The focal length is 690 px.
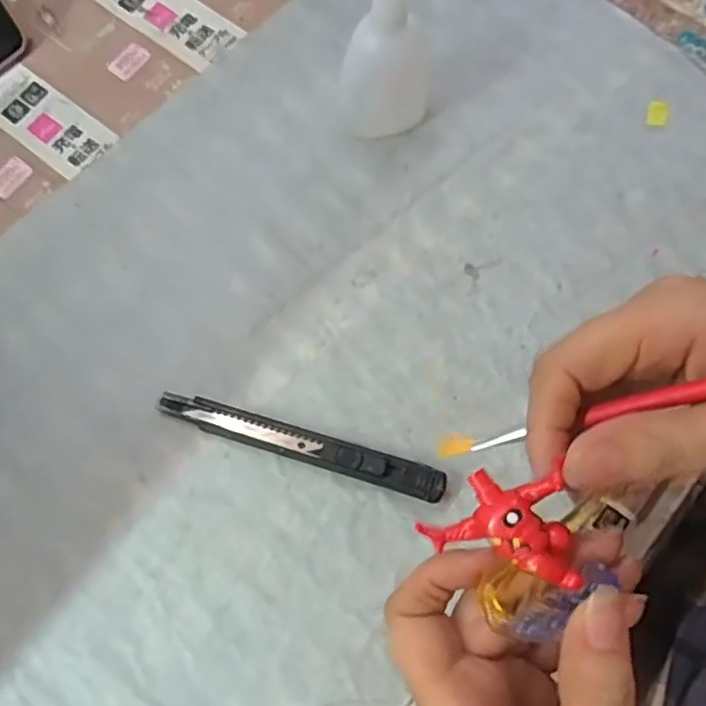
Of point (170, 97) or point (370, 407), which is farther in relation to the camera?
point (170, 97)

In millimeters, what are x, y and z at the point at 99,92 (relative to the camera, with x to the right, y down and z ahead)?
(-144, -147, 389)

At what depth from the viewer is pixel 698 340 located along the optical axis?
0.202 metres

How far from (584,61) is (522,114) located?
0.154 ft

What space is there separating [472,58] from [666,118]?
0.108m

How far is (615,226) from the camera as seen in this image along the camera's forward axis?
36.1 cm

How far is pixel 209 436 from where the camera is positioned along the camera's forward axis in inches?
12.67

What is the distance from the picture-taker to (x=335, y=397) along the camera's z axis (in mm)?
329

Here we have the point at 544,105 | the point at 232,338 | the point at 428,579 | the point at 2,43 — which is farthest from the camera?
the point at 2,43

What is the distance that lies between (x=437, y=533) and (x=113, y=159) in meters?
0.280

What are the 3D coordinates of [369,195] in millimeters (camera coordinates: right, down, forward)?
(8, -82, 364)

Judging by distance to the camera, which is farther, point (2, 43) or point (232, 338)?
point (2, 43)

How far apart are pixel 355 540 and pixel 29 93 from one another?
0.310 meters

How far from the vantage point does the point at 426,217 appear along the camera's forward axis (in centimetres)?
36.1

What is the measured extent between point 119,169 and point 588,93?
0.843 feet

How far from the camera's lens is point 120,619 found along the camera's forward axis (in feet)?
0.966

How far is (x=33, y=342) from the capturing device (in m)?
0.335

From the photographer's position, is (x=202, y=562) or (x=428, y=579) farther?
(x=202, y=562)

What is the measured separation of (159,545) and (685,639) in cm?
27.7

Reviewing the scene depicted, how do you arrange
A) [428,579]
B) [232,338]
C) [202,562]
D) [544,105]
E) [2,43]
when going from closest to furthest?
[428,579]
[202,562]
[232,338]
[544,105]
[2,43]

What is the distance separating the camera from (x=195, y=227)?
1.172 ft

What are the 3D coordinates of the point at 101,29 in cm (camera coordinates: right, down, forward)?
(-14.8, -18.9, 40.5)

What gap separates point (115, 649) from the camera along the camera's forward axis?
0.290 metres
